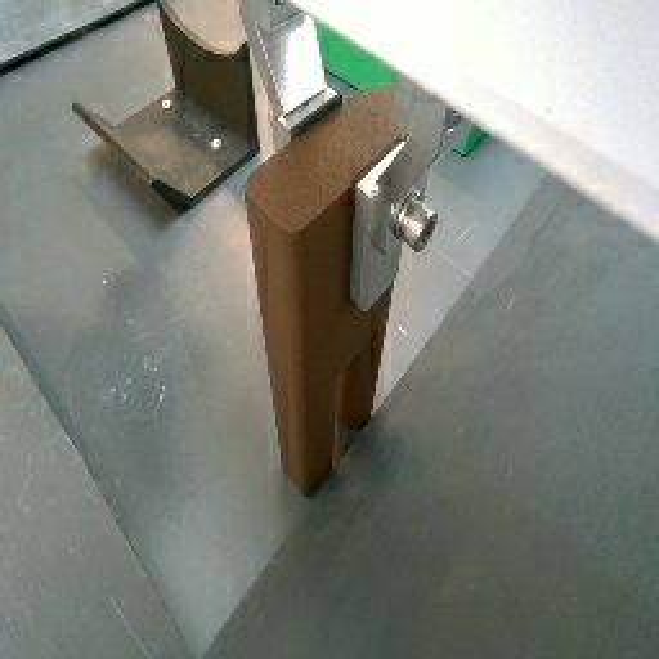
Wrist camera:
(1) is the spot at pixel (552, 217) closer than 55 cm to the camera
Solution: yes
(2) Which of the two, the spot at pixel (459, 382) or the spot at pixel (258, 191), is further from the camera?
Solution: the spot at pixel (459, 382)
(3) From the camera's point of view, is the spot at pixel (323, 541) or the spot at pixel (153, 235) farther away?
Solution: the spot at pixel (153, 235)
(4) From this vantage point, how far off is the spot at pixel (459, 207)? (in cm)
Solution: approx. 33.2 cm
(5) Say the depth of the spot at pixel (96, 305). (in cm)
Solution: approx. 28.8 cm
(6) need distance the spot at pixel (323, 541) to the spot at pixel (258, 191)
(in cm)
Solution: approx. 12.3 cm
